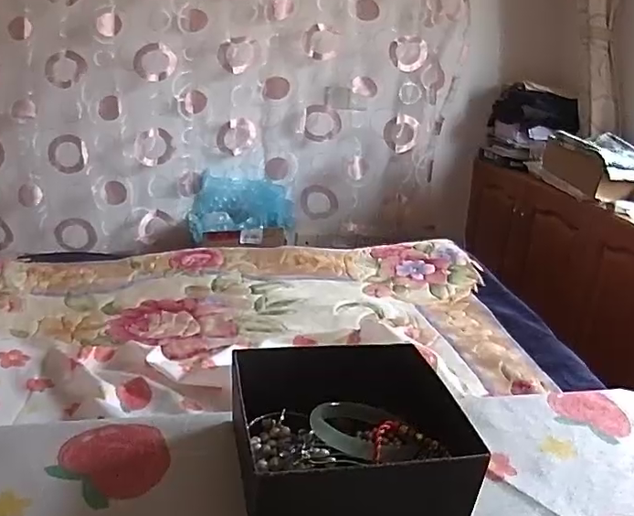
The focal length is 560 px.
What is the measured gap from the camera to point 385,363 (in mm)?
380

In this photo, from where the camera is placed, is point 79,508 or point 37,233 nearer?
point 79,508

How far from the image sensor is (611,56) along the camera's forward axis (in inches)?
75.90

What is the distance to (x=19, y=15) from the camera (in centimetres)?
169.7

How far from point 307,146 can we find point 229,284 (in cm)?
99.3

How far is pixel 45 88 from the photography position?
5.936 ft

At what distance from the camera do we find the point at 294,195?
2.21m

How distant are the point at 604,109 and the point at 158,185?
5.699 ft

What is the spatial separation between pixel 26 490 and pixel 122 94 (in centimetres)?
185.5

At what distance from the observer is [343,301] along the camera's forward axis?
1.28 m

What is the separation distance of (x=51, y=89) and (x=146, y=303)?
110.5 cm

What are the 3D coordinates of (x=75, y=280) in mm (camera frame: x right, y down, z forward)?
(-583, 34, 1285)

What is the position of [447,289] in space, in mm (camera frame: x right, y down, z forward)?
(325, 70, 1385)

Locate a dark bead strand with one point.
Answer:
[280, 441]

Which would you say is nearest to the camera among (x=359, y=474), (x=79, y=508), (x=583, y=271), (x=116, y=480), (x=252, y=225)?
(x=359, y=474)

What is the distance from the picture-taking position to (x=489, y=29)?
7.124 ft

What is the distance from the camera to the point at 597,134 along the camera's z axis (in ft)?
6.50

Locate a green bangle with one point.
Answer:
(347,412)

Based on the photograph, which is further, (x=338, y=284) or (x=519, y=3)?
(x=519, y=3)
